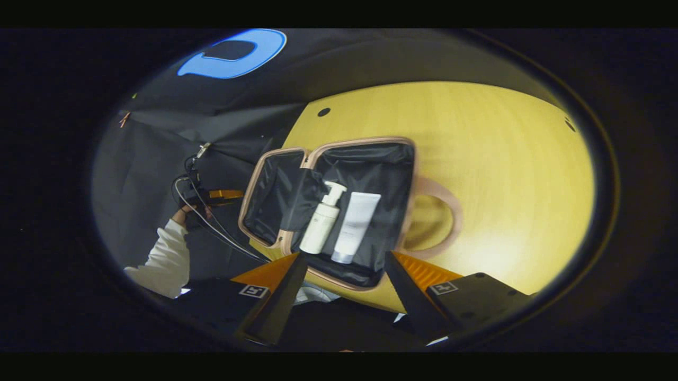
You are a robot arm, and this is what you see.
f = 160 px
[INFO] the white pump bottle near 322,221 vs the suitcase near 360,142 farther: the white pump bottle
